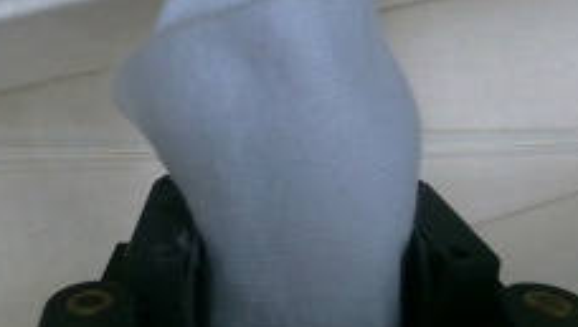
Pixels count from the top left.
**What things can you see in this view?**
A pale bluish-grey ribbed piece of fabric that looks like a sock, between the black jaws of your gripper, with a cream-coloured surface behind it.

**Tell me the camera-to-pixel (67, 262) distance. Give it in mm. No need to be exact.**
196 millimeters

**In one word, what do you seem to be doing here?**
Grasping

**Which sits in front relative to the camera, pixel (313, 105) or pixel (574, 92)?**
pixel (313, 105)

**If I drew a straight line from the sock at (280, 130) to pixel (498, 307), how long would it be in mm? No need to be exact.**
37 millimeters

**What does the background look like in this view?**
It is a pale cream or off-white surface with a few thin lines or seams across it.

